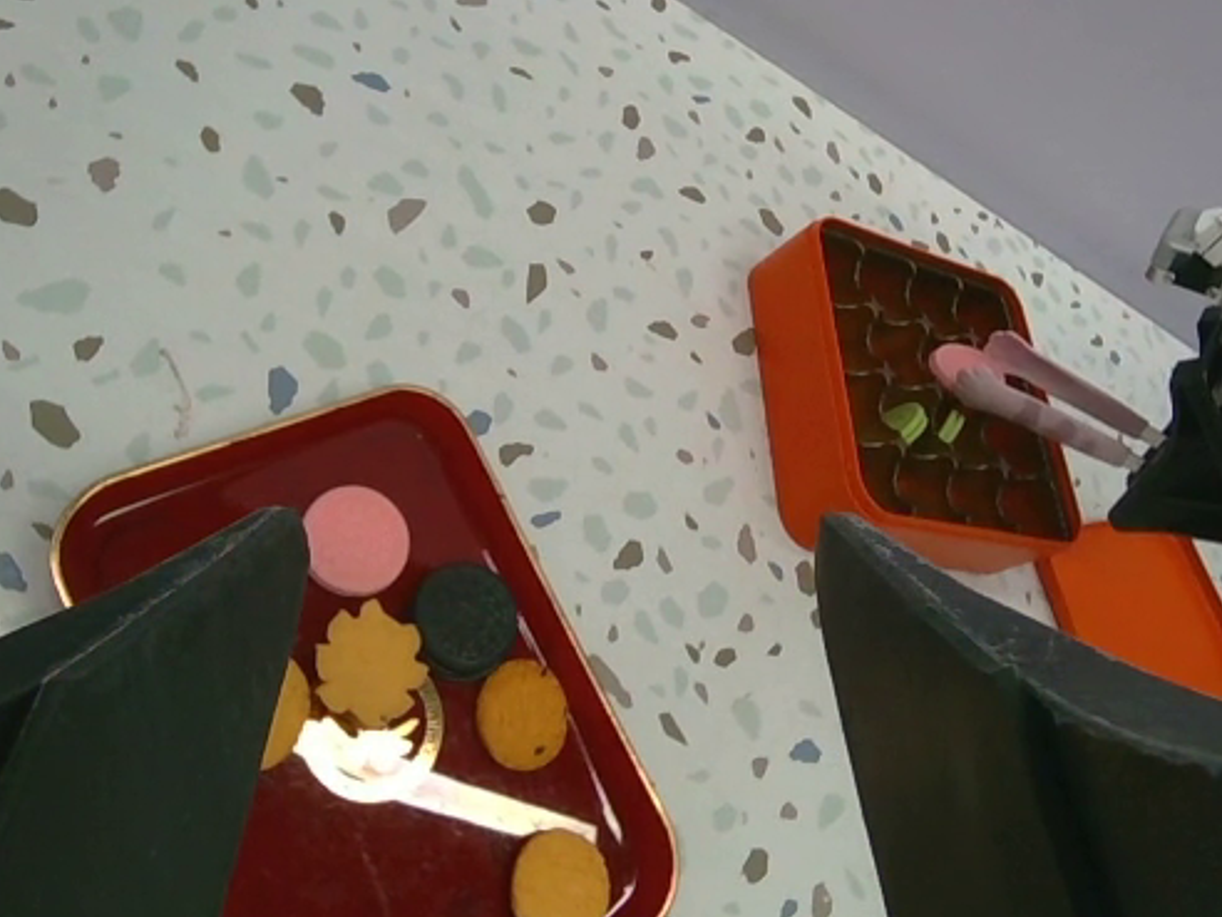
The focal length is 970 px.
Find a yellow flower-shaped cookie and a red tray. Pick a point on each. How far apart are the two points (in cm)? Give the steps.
Yellow flower-shaped cookie: pixel (373, 672), depth ≈ 35.9 cm
Red tray: pixel (339, 878), depth ≈ 33.6 cm
Gap in the image plane ≈ 6.6 cm
Depth gap = 35.9 - 33.6 = 2.3 cm
Distance = √(gap in the image plane² + depth gap²) = √(6.6² + 2.3²) = 7.0 cm
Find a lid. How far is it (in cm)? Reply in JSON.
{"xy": [1128, 592], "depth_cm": 66.0}
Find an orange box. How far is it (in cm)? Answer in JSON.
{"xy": [984, 498], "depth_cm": 54.8}
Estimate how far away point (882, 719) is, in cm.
11.3
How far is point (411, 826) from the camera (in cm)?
35.6
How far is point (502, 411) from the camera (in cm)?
45.6
